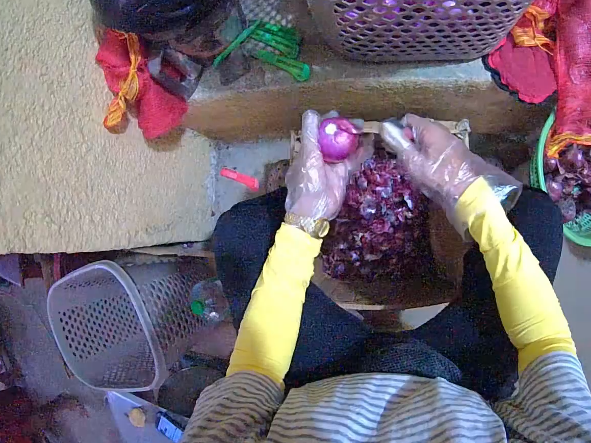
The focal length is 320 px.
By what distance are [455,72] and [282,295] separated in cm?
49.0

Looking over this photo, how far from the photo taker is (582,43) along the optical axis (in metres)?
0.339

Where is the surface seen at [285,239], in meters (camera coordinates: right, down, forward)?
(-0.012, 0.022, 0.387)

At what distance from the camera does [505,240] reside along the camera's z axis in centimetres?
29.4

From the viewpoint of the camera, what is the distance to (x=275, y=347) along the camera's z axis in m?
0.374

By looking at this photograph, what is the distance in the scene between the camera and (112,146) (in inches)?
21.94

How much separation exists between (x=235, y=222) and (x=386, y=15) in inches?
20.69

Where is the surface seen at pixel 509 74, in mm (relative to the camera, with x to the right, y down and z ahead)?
(391, -272, 440)

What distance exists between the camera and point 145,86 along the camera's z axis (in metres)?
0.511

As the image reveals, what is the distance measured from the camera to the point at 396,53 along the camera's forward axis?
1.492ft

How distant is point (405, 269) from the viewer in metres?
0.797

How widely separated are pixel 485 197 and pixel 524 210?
0.106 meters

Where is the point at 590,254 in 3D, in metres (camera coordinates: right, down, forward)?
(0.975, 0.149, 0.710)

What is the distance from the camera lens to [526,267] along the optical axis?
284mm

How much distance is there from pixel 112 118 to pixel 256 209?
0.369 metres

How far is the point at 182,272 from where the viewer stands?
79.6 centimetres

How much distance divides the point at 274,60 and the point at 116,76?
0.319 meters
